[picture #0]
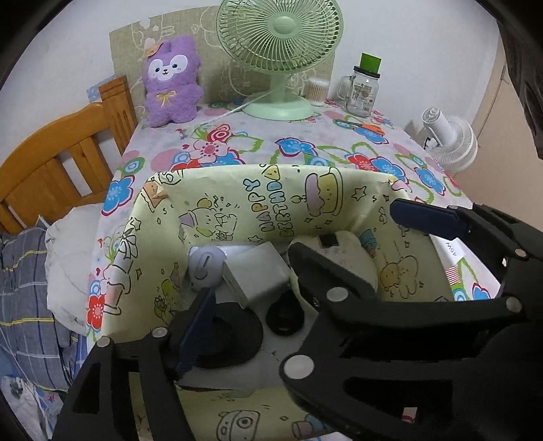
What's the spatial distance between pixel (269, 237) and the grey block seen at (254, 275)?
Roughly 4.1 cm
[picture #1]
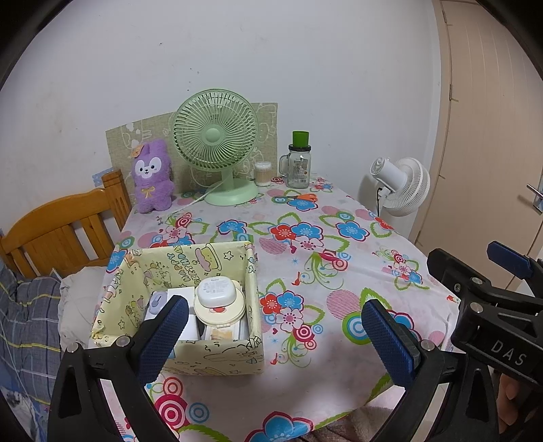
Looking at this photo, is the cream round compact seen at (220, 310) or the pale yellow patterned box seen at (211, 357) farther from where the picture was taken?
The cream round compact
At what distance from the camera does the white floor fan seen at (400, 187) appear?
Roughly 76.7 cm
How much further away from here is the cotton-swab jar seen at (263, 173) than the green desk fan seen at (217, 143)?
Roughly 23.4 cm
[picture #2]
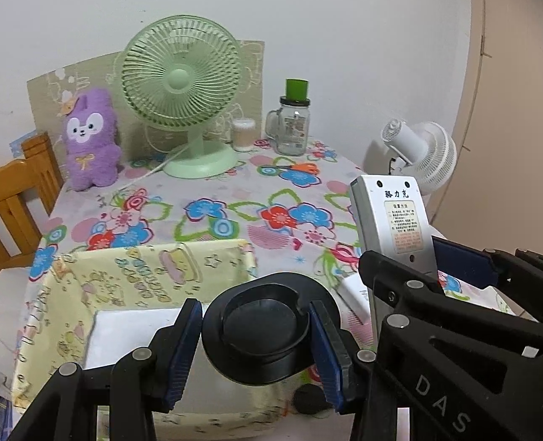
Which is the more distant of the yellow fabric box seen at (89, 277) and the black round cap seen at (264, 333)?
The yellow fabric box
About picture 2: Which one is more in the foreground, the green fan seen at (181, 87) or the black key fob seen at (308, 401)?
The black key fob
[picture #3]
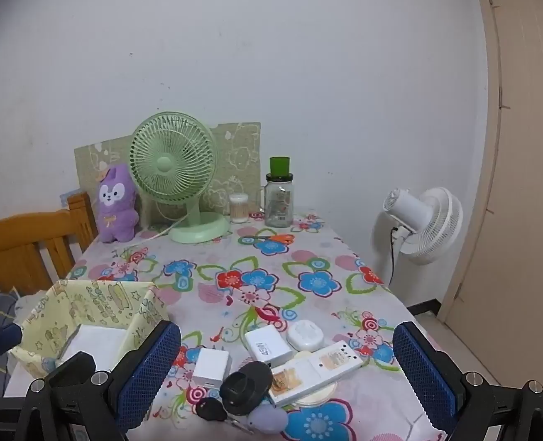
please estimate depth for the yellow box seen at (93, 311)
Roughly 31.1 cm
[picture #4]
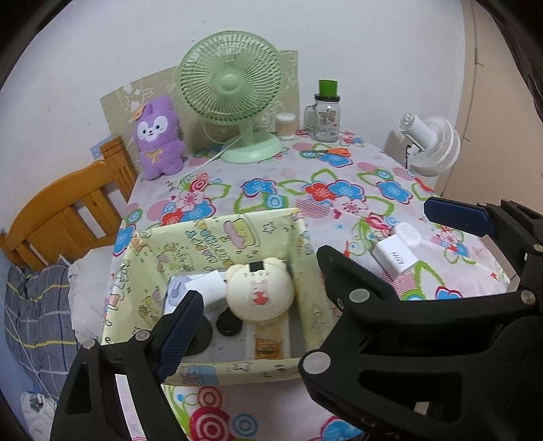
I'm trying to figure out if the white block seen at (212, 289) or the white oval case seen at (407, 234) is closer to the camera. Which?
The white block
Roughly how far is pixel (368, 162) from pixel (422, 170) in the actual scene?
Roughly 43.1 cm
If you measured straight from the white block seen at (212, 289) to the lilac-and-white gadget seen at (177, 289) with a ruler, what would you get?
Roughly 6.1 cm
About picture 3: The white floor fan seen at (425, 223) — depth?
Roughly 73.1 cm
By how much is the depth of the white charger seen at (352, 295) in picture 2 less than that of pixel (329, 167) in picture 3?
53.6 cm
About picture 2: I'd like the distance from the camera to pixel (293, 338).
Roughly 10.6 cm
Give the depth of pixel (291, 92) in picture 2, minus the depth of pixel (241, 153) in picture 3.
-20.8 cm
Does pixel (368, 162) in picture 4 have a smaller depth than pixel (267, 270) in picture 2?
No
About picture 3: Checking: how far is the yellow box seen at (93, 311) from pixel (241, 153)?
Roughly 58.0 cm
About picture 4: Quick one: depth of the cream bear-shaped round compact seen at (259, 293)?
Roughly 21.3 cm
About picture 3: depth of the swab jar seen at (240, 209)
Roughly 72.5 cm
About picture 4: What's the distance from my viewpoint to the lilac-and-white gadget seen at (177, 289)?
Roughly 24.7 cm
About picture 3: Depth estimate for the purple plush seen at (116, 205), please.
Roughly 61.4 cm
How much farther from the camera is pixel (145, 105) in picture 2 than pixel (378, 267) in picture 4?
10.6 cm
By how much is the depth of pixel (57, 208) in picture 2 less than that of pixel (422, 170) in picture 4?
25.8 cm
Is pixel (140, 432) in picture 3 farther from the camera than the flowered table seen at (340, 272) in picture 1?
No
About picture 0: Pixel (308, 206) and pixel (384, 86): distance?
Roughly 71.9 cm
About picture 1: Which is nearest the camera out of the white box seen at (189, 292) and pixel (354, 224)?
The white box seen at (189, 292)
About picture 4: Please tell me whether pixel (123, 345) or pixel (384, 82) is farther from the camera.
Pixel (384, 82)
